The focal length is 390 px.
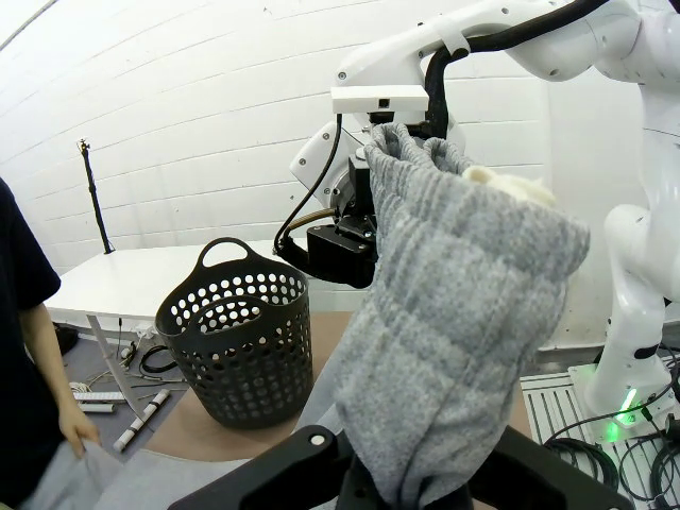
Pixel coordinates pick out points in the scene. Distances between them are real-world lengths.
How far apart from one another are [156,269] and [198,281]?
83.4 cm

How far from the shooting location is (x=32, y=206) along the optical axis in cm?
234.7

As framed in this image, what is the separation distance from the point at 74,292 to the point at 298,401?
1146mm

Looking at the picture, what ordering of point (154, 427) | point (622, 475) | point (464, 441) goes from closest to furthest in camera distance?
point (464, 441) < point (622, 475) < point (154, 427)

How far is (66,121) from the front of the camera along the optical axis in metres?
2.009

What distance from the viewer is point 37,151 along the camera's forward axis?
214.1 cm

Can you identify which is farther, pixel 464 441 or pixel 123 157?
pixel 123 157

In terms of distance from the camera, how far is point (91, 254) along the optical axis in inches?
92.32

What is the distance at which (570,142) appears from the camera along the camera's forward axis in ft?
4.864

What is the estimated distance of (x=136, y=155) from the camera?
197.6 centimetres

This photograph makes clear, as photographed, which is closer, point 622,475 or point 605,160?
point 622,475

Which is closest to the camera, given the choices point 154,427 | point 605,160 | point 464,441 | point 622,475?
point 464,441

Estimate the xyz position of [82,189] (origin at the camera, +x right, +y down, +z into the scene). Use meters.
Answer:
(-1.737, -0.473, 2.164)

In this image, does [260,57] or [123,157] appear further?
[123,157]

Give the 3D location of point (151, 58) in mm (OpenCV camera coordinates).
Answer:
(-1047, -1118, 1759)

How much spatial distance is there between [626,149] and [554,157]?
0.404 metres

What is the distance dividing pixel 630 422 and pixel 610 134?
1.433 metres

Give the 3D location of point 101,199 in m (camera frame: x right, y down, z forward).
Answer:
(-1.542, -0.391, 2.142)

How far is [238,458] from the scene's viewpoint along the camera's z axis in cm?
49.9

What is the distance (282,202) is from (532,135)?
1.250 meters

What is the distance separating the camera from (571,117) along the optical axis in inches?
56.64

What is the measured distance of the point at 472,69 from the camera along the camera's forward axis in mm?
1485

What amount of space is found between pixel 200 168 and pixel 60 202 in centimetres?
133.8
